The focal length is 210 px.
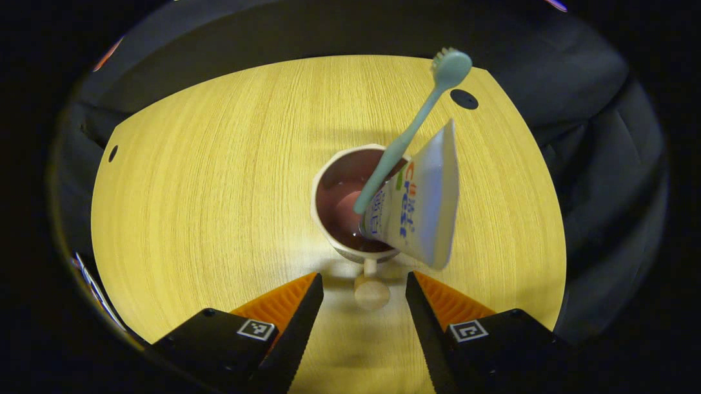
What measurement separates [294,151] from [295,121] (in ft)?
0.194

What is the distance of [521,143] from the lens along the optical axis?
0.912ft

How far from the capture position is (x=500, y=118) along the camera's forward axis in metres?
0.293

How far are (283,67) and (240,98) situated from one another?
0.381 feet

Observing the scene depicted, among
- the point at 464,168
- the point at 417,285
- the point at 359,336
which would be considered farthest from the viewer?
the point at 464,168

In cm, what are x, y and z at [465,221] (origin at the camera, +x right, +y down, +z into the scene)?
(15.0, 3.7, 23.9)

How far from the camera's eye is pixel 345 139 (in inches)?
10.79

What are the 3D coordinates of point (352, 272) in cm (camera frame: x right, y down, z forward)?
(0.1, 9.9, 22.4)

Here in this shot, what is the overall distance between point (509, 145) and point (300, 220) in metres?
0.368

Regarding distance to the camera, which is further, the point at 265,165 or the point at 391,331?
the point at 265,165

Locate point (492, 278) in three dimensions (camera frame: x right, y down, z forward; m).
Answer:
(0.191, 0.129, 0.213)

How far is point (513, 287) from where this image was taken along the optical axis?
0.206 m

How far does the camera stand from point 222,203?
0.825 ft

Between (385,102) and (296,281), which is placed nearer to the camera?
(296,281)

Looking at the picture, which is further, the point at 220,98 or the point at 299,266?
the point at 220,98

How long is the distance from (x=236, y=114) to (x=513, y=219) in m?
0.487

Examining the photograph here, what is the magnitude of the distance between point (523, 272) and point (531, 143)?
11.18 inches

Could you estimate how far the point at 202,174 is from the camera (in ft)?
0.868

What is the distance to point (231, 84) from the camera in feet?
1.047

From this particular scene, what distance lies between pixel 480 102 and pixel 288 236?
42.2cm

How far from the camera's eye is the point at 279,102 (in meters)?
0.297

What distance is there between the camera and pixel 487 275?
8.47 inches

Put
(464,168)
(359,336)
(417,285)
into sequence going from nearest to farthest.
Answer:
(417,285) → (359,336) → (464,168)
